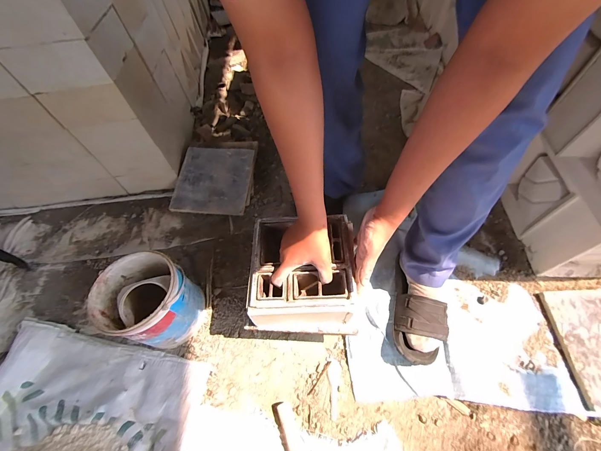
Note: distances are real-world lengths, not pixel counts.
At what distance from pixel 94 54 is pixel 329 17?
536 mm

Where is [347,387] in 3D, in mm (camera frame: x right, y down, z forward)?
(105, 362, 587)

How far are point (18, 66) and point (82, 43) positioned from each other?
158 millimetres

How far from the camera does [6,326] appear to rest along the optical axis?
0.69 m

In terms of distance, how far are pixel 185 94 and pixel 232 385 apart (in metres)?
1.09

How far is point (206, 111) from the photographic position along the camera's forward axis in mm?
1133

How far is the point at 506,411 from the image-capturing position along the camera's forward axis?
1.803ft

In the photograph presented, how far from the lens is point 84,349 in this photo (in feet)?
2.17

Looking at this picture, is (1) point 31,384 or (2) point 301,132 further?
(1) point 31,384

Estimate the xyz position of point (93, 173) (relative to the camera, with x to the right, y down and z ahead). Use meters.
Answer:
(-0.669, -0.167, 0.849)

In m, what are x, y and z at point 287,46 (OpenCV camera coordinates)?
(-0.015, -0.208, 0.304)

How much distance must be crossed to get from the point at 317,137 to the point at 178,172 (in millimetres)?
666

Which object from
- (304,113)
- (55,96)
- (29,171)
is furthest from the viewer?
(29,171)

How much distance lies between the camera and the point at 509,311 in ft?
2.06

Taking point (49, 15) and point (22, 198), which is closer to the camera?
point (49, 15)

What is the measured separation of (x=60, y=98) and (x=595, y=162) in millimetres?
1173

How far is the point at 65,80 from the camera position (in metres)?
0.59

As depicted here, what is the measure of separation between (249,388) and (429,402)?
399 mm

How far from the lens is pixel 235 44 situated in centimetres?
140.2

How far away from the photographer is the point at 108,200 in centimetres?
92.7

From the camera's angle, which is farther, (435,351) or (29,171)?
(29,171)

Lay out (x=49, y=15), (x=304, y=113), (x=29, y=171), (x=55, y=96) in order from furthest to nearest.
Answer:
(x=29, y=171), (x=55, y=96), (x=49, y=15), (x=304, y=113)

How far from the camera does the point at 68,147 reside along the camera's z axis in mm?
792
